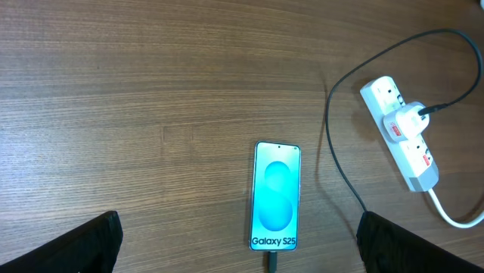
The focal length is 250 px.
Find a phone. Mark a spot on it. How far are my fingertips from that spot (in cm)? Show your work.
Where the fingertips would meet: pixel (240, 224), depth ~ 9.5 cm
Phone: pixel (276, 186), depth ~ 34.3 cm
Ahead = object depth - fingertip depth = 34.3 - 9.5 = 24.8 cm
Right of the fingertips ~ 4.8 cm
Down from the fingertips ~ 3.4 cm
Total distance = sqrt(ahead**2 + right**2 + down**2) = sqrt(24.8**2 + 4.8**2 + 3.4**2) = 25.5 cm
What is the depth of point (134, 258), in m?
0.283
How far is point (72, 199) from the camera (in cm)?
27.2
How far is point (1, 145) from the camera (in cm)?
25.9
